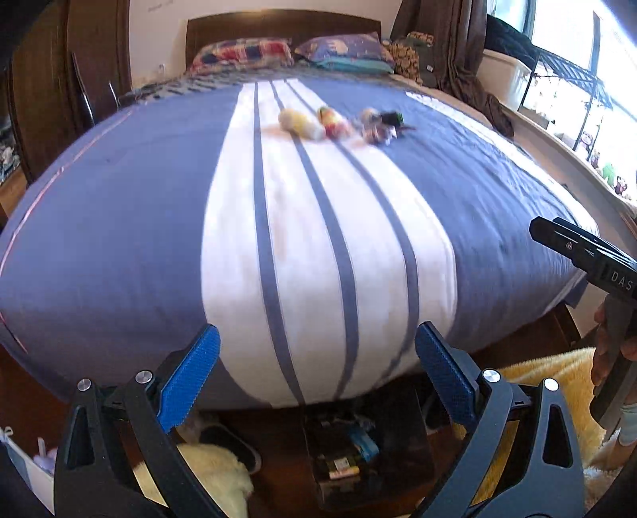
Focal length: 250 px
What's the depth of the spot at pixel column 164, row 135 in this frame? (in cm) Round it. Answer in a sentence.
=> The spot at pixel column 164, row 135 appears at a camera distance of 33 centimetres.
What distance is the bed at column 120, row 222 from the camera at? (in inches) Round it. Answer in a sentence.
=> In camera coordinates, the bed at column 120, row 222 has a depth of 7 inches.
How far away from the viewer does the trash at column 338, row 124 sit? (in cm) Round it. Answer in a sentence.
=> In this image, the depth of the trash at column 338, row 124 is roughly 30 centimetres.
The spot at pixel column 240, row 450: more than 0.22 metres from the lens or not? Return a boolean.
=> True
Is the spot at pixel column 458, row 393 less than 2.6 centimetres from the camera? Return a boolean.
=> False
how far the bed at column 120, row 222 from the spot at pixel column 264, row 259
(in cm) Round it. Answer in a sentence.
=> The actual distance between the bed at column 120, row 222 and the spot at pixel column 264, row 259 is close to 16 centimetres.
